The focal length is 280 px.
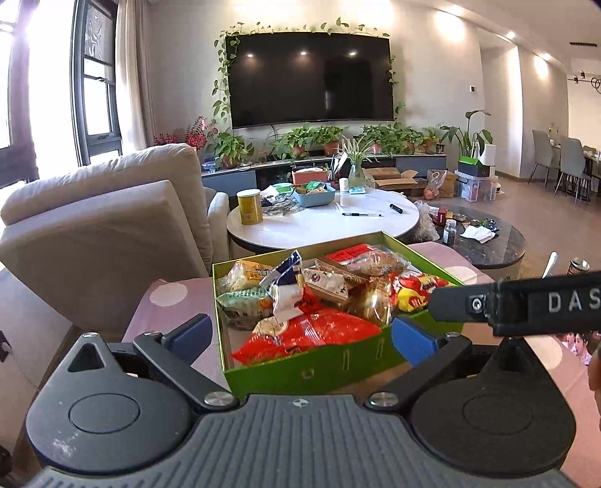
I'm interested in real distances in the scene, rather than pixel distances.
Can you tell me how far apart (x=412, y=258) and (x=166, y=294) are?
38.7 centimetres

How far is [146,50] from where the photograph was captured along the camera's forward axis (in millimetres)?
1663

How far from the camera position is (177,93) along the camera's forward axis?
78.38 inches

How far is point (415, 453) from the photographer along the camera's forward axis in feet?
0.135

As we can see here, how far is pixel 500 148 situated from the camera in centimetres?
312.7

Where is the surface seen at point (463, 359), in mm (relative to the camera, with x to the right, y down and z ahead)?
(55, 36, 78)

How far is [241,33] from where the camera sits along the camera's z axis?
1.848 meters

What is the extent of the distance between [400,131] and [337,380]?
8.773ft

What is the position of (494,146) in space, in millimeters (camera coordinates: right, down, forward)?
(2310, -1247, 2575)

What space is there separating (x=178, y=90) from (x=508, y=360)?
8.675 ft

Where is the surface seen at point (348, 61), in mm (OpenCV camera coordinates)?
(444, -1755, 2138)

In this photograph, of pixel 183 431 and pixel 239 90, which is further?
pixel 239 90

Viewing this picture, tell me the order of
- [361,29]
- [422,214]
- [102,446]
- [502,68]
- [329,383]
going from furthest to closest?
1. [502,68]
2. [361,29]
3. [422,214]
4. [329,383]
5. [102,446]

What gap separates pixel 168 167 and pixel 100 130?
173.1 centimetres

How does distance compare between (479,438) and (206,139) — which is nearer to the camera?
(479,438)

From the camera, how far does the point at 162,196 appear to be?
452 millimetres

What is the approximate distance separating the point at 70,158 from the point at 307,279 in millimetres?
1752

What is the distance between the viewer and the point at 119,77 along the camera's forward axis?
1.514 metres

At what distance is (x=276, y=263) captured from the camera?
0.397m

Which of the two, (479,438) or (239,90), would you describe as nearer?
(479,438)

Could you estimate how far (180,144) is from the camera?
55.4 centimetres

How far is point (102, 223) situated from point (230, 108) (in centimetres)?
210.3

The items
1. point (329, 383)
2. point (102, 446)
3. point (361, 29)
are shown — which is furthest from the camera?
point (361, 29)
